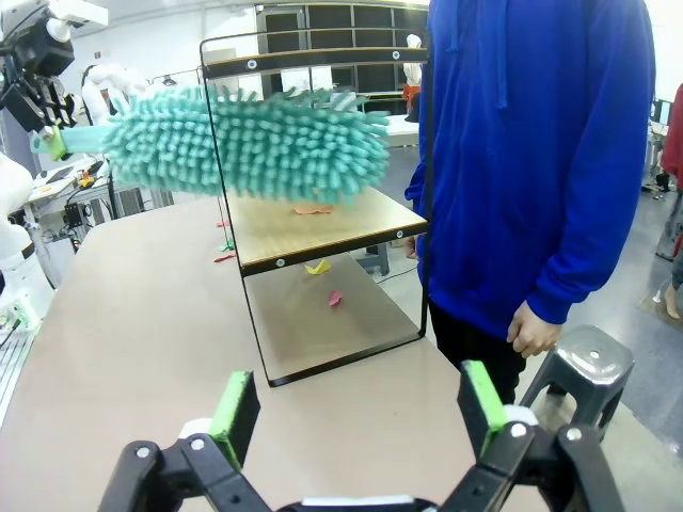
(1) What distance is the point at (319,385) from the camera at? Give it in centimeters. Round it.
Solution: Its depth is about 43 centimeters.
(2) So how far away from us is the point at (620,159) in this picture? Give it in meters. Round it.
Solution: Looks like 0.34 meters.
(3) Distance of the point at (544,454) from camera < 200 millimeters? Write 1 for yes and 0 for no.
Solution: 1
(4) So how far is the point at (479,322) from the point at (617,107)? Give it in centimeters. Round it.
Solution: Approximately 40 centimeters.
